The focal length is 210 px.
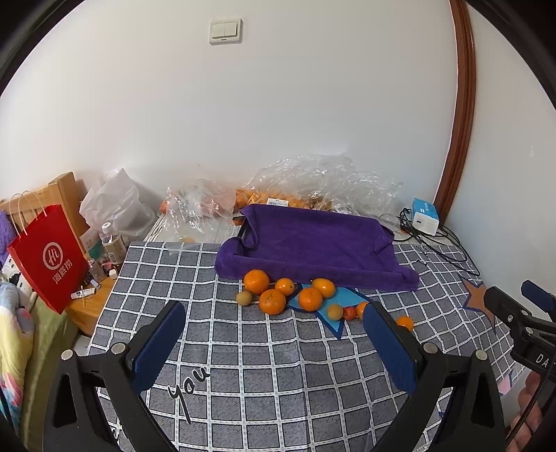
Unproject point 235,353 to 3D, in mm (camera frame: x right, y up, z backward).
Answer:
(-54, -153, -261)

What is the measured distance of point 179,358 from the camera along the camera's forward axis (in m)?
0.239

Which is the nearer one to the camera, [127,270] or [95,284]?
[127,270]

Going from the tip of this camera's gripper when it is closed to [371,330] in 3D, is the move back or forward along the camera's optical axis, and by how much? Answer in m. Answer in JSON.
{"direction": "back", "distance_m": 0.034}

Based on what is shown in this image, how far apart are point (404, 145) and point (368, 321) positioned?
0.688m

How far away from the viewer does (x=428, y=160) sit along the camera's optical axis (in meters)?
0.575

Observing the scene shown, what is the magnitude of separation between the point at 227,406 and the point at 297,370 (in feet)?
0.337

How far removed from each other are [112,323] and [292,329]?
11.56 inches

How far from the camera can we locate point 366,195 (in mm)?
576

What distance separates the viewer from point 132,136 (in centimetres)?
51.9

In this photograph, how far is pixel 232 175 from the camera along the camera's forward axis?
0.618 metres

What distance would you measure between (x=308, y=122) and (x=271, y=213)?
0.943ft

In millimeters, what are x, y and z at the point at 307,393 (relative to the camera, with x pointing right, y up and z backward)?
(41, -190, -217)

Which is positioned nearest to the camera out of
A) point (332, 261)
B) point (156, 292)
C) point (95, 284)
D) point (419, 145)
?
point (156, 292)

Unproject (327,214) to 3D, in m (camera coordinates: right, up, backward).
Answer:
(0.131, 0.066, -0.519)

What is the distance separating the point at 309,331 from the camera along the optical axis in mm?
297

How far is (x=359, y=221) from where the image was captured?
20.08 inches

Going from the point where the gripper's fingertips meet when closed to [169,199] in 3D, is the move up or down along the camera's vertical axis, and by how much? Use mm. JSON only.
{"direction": "up", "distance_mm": 136}

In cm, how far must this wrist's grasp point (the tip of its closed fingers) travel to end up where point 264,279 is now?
21.4

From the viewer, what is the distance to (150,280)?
0.347m

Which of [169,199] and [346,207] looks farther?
[346,207]

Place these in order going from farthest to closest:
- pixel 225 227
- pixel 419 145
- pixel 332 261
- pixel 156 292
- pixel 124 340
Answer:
1. pixel 419 145
2. pixel 225 227
3. pixel 332 261
4. pixel 156 292
5. pixel 124 340

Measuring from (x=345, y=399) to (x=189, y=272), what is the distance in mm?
334

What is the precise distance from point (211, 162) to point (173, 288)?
1.331ft

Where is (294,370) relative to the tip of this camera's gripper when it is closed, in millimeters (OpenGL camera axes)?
(26, -134, -112)

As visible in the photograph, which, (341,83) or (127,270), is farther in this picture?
(341,83)

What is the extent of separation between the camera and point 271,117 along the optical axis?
524 mm
